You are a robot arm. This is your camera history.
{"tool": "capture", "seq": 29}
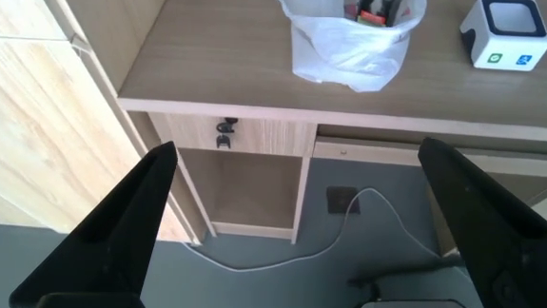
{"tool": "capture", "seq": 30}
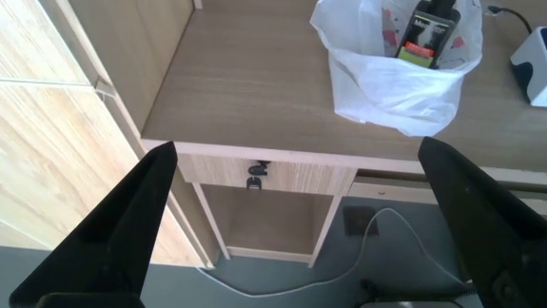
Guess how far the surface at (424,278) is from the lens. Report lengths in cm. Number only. 99.0
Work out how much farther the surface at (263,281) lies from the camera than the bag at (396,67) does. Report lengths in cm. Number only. 59.8
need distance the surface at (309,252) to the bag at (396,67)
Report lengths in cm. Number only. 66.2
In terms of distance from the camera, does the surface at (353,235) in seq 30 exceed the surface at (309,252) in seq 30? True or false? True
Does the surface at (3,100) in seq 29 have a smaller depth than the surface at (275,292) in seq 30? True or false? True
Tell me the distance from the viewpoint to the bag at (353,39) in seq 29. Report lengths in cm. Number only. 42.8
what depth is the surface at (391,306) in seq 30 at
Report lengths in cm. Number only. 93.9
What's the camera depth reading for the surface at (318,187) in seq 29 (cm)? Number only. 117.4
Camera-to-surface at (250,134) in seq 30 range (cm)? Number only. 43.8
